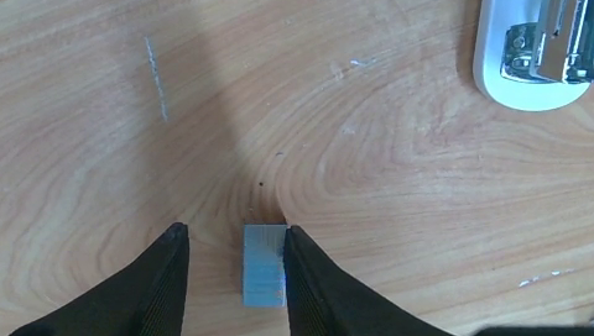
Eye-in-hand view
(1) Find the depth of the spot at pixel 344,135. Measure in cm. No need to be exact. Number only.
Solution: 15
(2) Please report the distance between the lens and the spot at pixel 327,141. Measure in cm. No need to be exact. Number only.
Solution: 15
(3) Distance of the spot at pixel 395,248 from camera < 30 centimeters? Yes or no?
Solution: yes
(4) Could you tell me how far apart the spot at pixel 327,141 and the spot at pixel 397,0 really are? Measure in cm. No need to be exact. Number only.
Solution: 4
